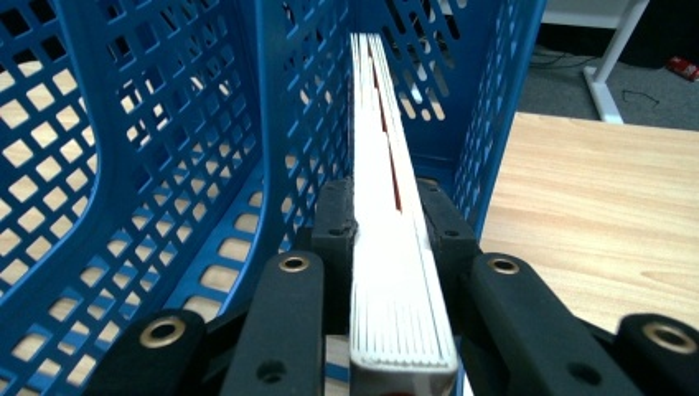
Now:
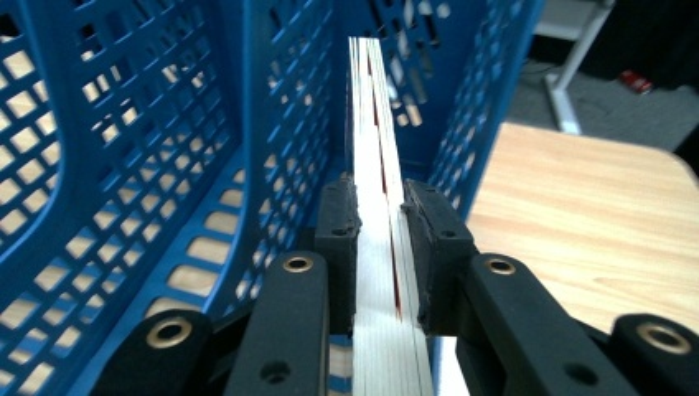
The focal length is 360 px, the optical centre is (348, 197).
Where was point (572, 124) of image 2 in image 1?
[616, 117]
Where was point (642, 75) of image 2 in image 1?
[690, 61]
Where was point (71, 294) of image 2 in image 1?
[110, 291]
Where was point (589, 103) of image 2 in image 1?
[635, 93]
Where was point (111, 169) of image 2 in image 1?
[144, 172]
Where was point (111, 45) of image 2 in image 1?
[141, 55]
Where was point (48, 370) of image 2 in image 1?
[92, 362]
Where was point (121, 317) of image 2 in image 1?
hidden
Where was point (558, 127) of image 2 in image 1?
[599, 121]
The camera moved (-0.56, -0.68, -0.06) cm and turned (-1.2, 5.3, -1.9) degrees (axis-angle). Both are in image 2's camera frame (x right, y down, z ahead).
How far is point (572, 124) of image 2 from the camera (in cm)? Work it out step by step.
In image 1: (616, 117)
Lens distortion: small
With the camera's turn undone = (616, 117) rotated by (1.2, -5.3, 1.9) degrees = (571, 122)
Shift in y = 122 - 124 = -2 px, too small to triangulate
Depth: about 135.9 cm
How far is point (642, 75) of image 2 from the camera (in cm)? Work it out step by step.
In image 1: (690, 61)
Lens distortion: small
With the camera's turn undone = (690, 61) rotated by (1.2, -5.3, 1.9) degrees = (638, 73)
Shift in x = 638 - 642 = -4 px, too small to triangulate
Depth: about 163.6 cm
